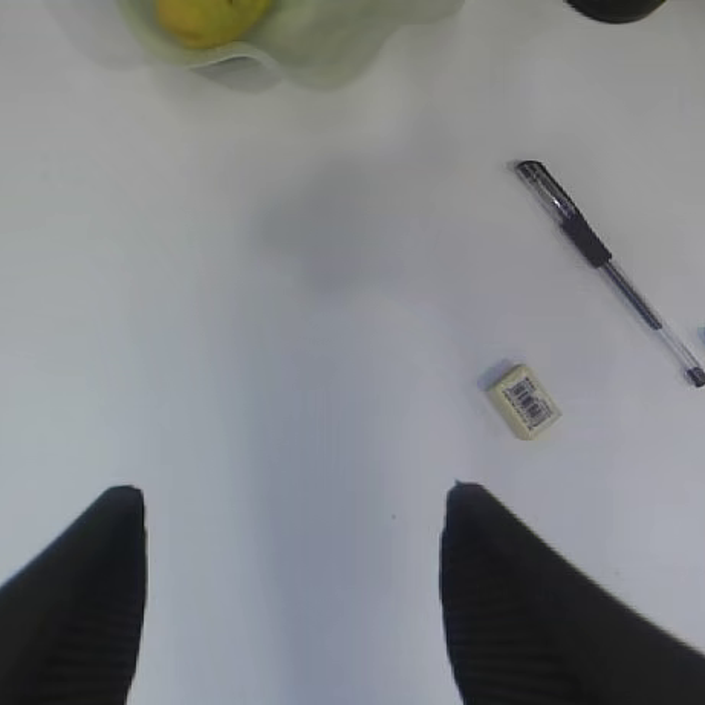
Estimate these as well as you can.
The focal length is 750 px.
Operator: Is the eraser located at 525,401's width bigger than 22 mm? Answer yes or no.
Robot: Yes
